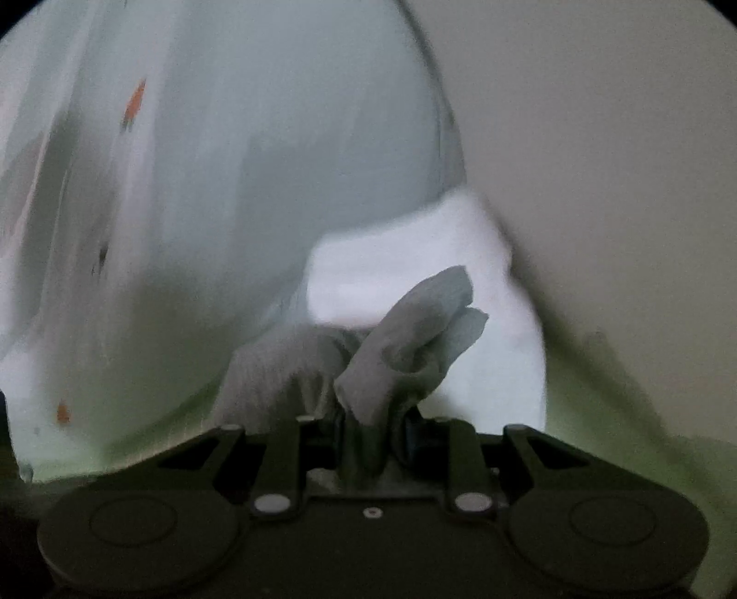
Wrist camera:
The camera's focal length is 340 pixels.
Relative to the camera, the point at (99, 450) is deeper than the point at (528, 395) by 161 mm.
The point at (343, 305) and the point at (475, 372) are 174 mm apart.
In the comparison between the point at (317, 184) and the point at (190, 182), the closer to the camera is the point at (190, 182).
